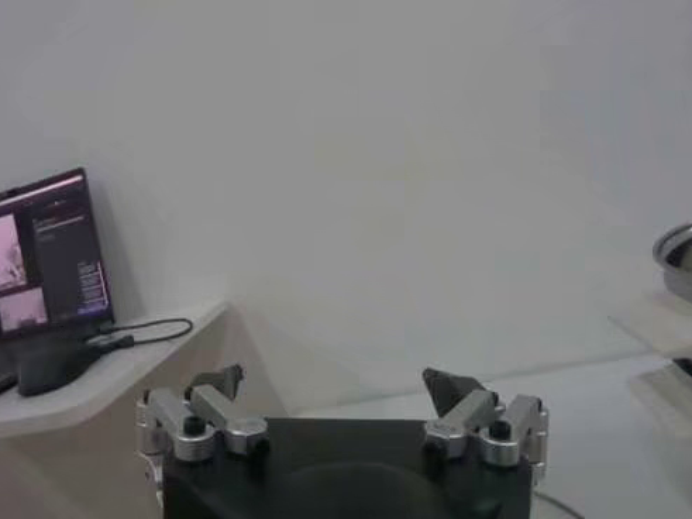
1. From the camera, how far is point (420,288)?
26.7 inches.
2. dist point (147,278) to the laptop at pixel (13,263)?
9.2 inches.
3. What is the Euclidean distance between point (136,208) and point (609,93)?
27.1 inches.
